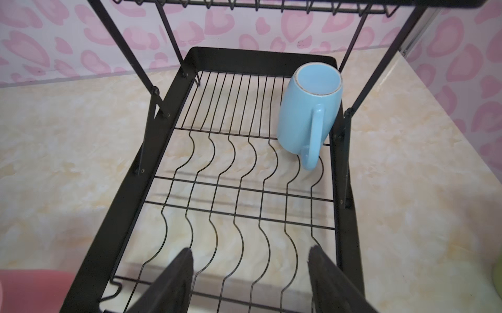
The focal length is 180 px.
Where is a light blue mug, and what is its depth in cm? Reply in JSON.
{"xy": [312, 95], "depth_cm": 20.2}
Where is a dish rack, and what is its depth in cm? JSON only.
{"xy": [215, 192], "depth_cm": 26.5}
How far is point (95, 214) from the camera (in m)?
0.279
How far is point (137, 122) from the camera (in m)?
0.360
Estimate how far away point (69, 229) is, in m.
0.270
